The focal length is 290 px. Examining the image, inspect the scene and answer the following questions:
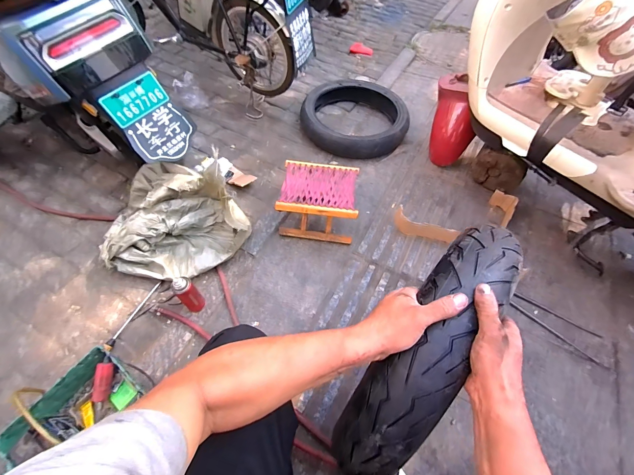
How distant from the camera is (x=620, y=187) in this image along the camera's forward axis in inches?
35.59

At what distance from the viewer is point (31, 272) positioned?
41.97 inches

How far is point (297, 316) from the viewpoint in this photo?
999mm

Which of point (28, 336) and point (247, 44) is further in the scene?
point (247, 44)

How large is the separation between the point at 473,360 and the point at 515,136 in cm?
105.2

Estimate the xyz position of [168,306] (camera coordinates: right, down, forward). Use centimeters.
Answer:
(-51.4, 23.8, 101.5)

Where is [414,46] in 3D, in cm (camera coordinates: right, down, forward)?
(76.9, -151.2, 232.0)

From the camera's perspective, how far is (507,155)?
119.7cm

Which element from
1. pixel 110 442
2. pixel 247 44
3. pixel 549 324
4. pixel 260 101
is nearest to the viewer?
pixel 110 442

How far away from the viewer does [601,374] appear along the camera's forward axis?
93.2 centimetres

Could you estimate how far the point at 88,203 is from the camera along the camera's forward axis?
1.185m

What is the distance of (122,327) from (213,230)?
1.426 feet

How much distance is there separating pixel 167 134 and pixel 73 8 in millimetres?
368

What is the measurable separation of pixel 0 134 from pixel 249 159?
1.172 metres

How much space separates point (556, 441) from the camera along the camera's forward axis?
33.10 inches

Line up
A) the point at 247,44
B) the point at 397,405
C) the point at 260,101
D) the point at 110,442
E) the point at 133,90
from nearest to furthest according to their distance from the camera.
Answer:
the point at 110,442 → the point at 397,405 → the point at 133,90 → the point at 247,44 → the point at 260,101

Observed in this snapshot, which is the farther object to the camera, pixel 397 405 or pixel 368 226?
pixel 368 226

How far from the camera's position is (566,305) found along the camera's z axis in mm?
1063

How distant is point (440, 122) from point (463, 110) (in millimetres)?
104

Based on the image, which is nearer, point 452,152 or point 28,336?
point 28,336

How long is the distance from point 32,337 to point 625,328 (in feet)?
6.583

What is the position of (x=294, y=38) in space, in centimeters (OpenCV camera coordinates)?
(-9.5, -85.0, 125.2)

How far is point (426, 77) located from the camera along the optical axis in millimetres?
2010
